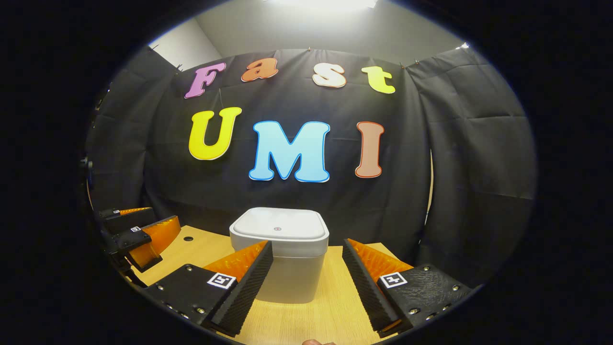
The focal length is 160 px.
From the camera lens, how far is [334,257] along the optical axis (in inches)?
23.39

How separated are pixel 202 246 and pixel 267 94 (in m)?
0.873

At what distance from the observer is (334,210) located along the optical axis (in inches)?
27.23

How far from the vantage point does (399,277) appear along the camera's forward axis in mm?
60

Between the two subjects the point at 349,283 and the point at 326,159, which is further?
the point at 326,159

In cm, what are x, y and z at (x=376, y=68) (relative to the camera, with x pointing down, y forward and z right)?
(-75.9, 64.2, 41.9)

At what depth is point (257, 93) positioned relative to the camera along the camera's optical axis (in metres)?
0.633

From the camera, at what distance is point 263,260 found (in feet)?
0.358

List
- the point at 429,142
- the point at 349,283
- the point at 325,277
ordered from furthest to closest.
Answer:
the point at 429,142 → the point at 325,277 → the point at 349,283

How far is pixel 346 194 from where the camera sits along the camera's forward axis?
2.267 ft

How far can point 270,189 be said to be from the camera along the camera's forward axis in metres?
0.649

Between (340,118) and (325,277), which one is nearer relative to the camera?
(325,277)

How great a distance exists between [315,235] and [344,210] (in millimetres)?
459

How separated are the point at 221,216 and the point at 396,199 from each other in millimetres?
880

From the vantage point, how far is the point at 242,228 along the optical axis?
26.4 centimetres

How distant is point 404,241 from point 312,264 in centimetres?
69.2

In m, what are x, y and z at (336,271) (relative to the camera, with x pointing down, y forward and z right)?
(0.415, 0.478, 0.108)
